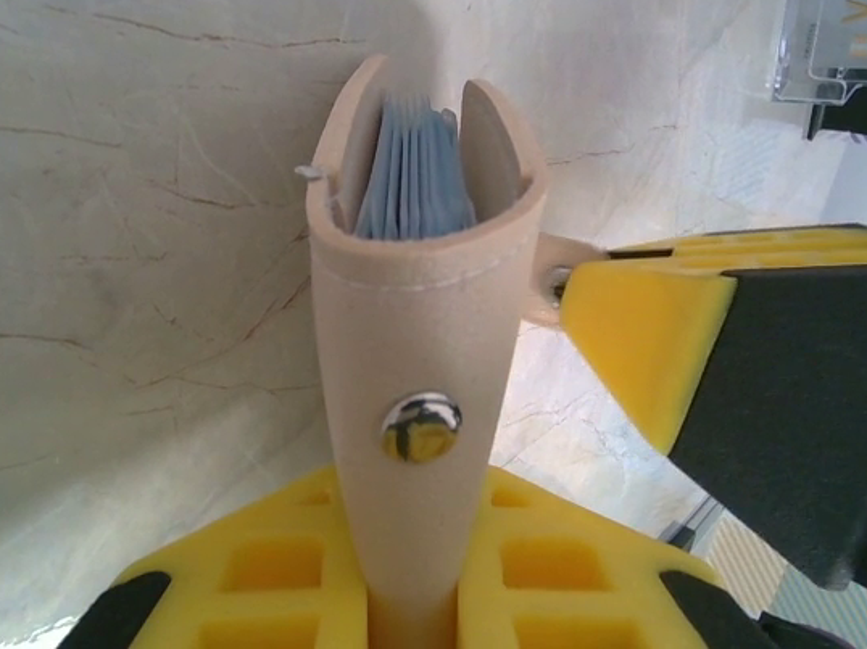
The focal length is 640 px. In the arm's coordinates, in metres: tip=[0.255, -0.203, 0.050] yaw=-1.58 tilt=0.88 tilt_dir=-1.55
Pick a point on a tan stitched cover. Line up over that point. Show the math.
Tan stitched cover: at (414, 314)
Where the gripper would land: (261, 410)
Error right in the picture ≈ -0.021 m (measured parallel to the ground, though from here the point appears right of the landing spot)
Error up in the picture ≈ 0.047 m
Picture right, in the arm's axes = (cos(yaw), sin(yaw)) = (cos(-1.58), sin(-1.58)) = (-0.009, -1.000)
Picture up, in the arm's axes = (-sin(yaw), cos(yaw)) = (1.000, -0.009)
Move = error right · picture right + error up · picture up = -0.021 · (-0.009, -1.000) + 0.047 · (1.000, -0.009) = (0.047, 0.021) m
New position = tip + move = (0.255, -0.203) + (0.047, 0.021) = (0.302, -0.182) m
Distance to move = √(0.047² + 0.021²) = 0.051 m
Lined up before the move (within 0.02 m)? 0.051 ≥ 0.02, so no
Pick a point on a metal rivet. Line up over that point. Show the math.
Metal rivet: at (423, 424)
Where the gripper would land: (261, 410)
Error right in the picture ≈ -0.022 m (measured parallel to the ground, though from here the point appears right of the landing spot)
Error up in the picture ≈ 0.037 m (measured parallel to the ground, though from here the point appears below the landing spot)
Picture right, in the arm's axes = (cos(yaw), sin(yaw)) = (cos(-1.58), sin(-1.58)) = (-0.009, -1.000)
Picture up, in the arm's axes = (-sin(yaw), cos(yaw)) = (1.000, -0.009)
Move = error right · picture right + error up · picture up = -0.022 · (-0.009, -1.000) + 0.037 · (1.000, -0.009) = (0.037, 0.022) m
New position = tip + move = (0.255, -0.203) + (0.037, 0.022) = (0.292, -0.181) m
Distance to move = √(0.037² + 0.022²) = 0.043 m
Lined up before the move (within 0.02 m)? 0.043 ≥ 0.02, so no
